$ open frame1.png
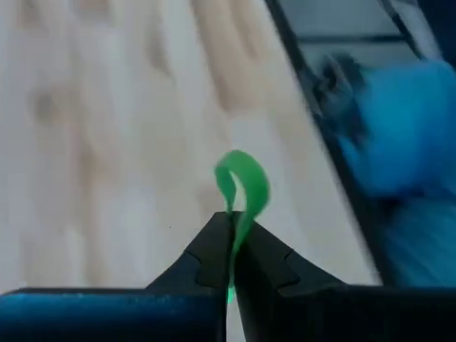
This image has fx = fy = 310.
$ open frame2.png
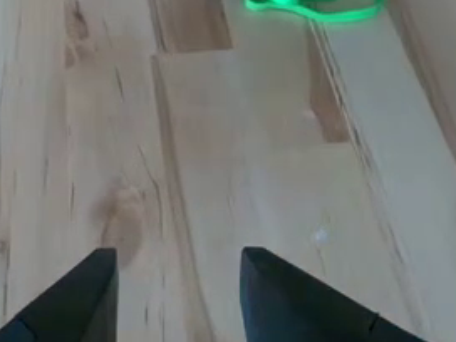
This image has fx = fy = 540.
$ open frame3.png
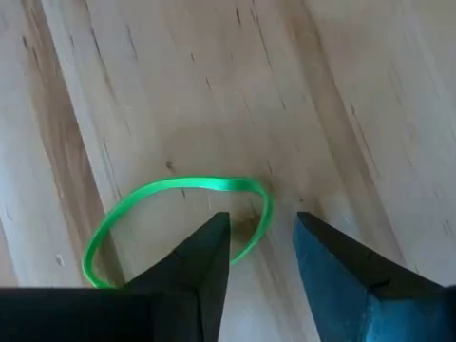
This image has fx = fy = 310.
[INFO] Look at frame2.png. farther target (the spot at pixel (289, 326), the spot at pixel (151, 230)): the spot at pixel (151, 230)
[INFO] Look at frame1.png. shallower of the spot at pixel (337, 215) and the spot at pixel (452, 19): the spot at pixel (337, 215)
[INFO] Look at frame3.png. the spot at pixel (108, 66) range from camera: 11.6 cm
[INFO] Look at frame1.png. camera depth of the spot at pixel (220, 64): 32.0 cm
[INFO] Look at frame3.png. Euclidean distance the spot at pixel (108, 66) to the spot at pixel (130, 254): 7.0 cm
